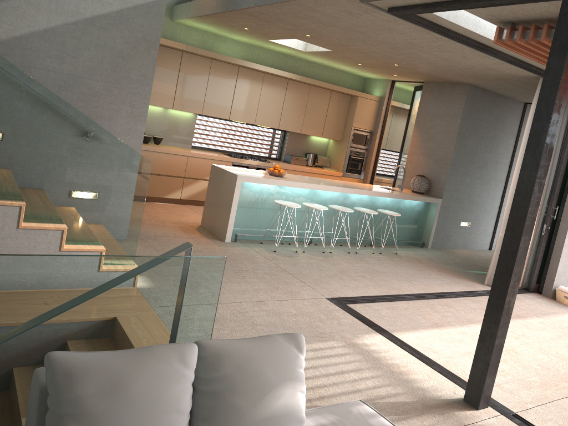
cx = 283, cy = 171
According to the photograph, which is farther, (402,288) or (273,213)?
(273,213)

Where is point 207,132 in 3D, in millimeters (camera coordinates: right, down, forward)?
(-1412, -717, 9010)

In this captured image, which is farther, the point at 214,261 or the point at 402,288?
the point at 402,288

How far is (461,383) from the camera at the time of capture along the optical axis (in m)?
3.73

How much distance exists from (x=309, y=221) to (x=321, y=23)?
2856mm

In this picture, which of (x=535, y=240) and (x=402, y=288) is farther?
(x=535, y=240)

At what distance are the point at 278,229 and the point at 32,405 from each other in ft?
17.4

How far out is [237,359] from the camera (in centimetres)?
174

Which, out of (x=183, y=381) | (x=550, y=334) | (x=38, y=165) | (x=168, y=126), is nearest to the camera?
(x=183, y=381)

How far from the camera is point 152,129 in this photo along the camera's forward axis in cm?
829

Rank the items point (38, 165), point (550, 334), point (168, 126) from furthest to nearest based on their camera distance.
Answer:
1. point (168, 126)
2. point (550, 334)
3. point (38, 165)

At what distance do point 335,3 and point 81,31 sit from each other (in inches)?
102

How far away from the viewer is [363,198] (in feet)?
25.6

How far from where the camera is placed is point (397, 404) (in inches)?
128

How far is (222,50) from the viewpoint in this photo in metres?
8.70

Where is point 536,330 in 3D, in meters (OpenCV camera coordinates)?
(2.78, 1.75, 5.40)

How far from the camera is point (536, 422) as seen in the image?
11.2 feet

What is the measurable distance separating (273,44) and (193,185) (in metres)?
2.77

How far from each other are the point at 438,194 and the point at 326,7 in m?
4.71

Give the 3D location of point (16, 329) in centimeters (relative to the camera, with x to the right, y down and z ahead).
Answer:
(-105, 62, 192)

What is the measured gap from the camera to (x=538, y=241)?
7145mm

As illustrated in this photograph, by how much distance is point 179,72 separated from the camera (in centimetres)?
796

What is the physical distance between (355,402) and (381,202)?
576 cm
